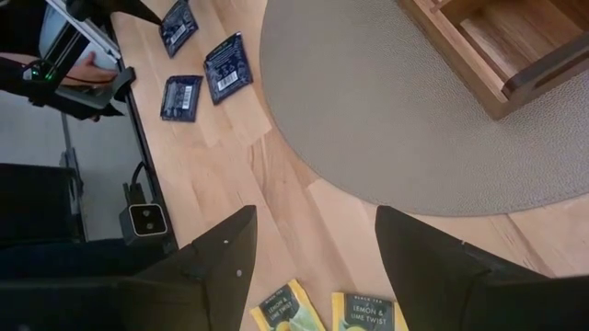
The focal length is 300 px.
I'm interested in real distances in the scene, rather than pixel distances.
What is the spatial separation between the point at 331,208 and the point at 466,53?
0.543 ft

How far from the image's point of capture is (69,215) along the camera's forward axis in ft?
6.889

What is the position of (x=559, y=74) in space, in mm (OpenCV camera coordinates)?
(165, -57, 182)

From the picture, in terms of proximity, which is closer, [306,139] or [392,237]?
[392,237]

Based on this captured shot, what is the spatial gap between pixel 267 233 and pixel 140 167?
241 mm

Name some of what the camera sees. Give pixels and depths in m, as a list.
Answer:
- wooden tray (498, 51): 0.223 m

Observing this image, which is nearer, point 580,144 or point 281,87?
point 580,144

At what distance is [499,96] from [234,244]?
19.4 centimetres

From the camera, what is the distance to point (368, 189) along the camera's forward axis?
0.270m

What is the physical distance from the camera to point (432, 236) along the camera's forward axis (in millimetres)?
79

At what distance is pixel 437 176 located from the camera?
24.2cm

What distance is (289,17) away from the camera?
0.338 meters

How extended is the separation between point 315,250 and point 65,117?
116.44 inches

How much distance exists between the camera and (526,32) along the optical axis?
215 mm

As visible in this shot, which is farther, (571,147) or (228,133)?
(228,133)

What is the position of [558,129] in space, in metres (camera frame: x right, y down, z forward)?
(0.187, -0.027, 0.207)

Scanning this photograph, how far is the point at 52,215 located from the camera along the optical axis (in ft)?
6.591

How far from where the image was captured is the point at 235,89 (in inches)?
14.36
